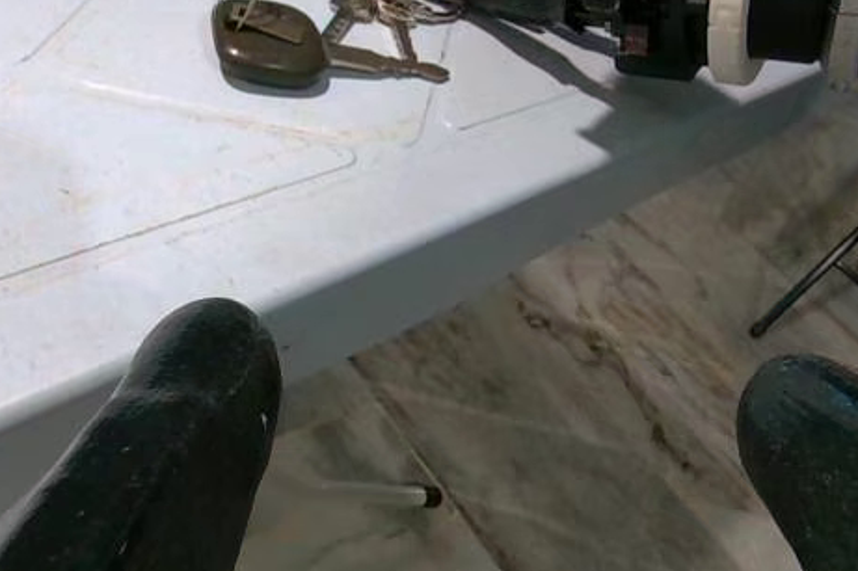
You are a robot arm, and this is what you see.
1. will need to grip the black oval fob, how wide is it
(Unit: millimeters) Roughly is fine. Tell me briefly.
To grasp the black oval fob, the gripper must open about 31 mm.
